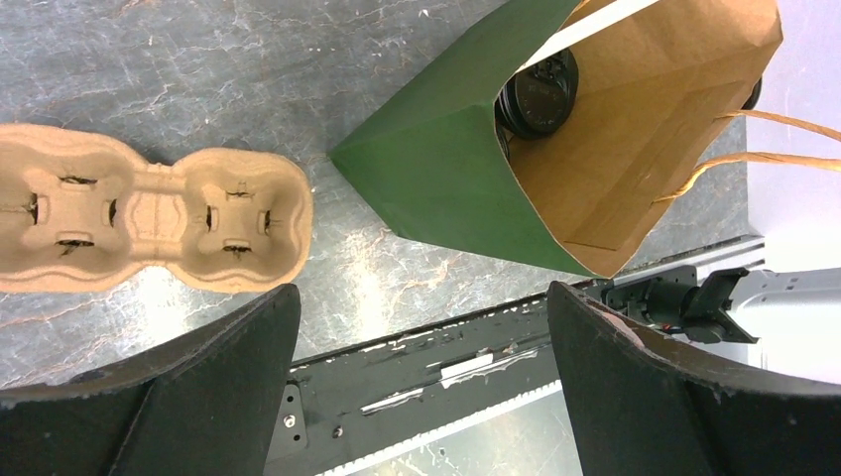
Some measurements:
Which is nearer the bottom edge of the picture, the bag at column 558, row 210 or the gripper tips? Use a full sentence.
The gripper tips are closer to the bottom edge than the bag at column 558, row 210.
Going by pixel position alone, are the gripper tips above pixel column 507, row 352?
Yes.
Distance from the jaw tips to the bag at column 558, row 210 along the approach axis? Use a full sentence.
The forward offset of the bag at column 558, row 210 from the gripper's fingertips along the gripper's pointing direction is 12.2 cm.
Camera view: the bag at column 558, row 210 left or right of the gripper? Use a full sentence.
In this image, the bag at column 558, row 210 sits on the gripper's right.
